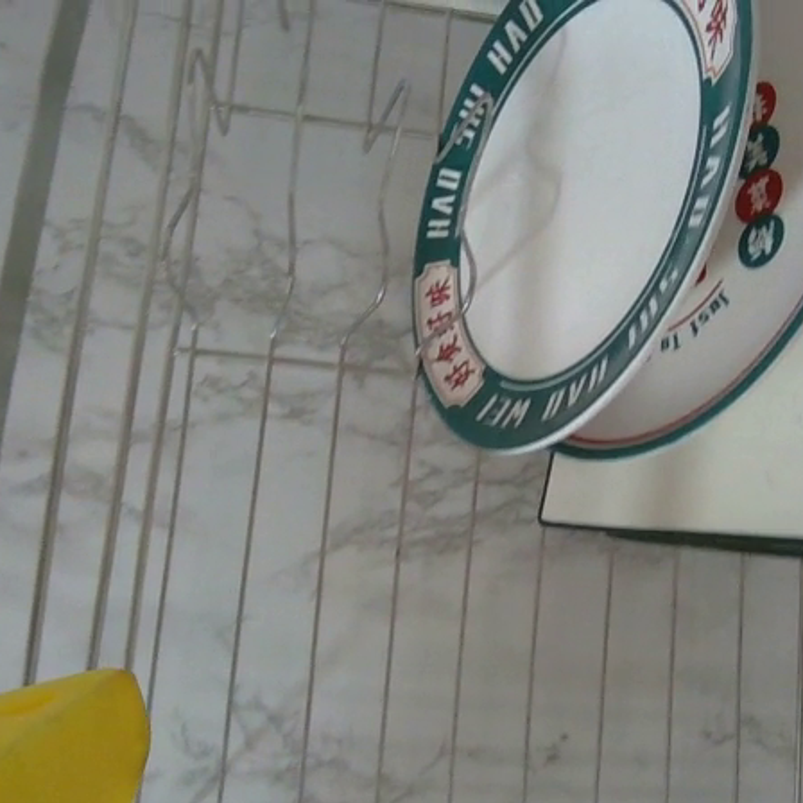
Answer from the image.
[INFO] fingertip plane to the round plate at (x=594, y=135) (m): 0.186
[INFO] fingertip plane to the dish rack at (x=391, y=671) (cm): 16.7
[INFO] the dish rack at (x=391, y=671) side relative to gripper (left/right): left
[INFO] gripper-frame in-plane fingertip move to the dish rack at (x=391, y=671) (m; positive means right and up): (-0.045, -0.151)
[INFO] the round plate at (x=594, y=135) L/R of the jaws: right
